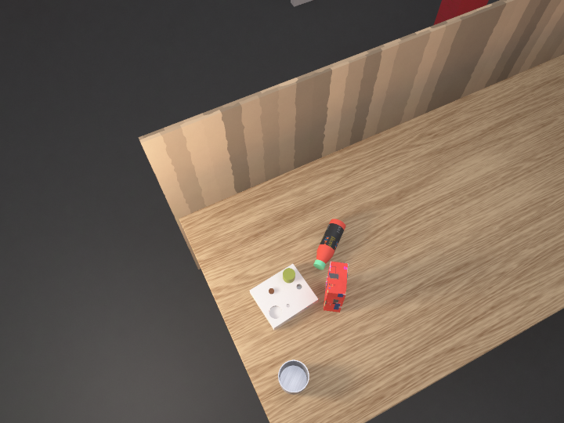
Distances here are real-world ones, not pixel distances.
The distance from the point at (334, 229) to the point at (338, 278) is 203 mm.
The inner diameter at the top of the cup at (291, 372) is 67 mm.
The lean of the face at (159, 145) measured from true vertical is 0°.
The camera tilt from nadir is 29°.
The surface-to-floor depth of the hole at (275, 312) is 9 mm.
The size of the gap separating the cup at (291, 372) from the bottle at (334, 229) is 251 mm.
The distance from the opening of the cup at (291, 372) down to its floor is 49 mm.
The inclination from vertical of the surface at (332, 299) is 0°.
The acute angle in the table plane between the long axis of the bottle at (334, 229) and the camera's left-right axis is 65°.
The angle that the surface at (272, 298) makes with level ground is 0°.
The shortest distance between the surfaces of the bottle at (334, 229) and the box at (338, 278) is 28 mm.
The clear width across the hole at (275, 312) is 34 mm.
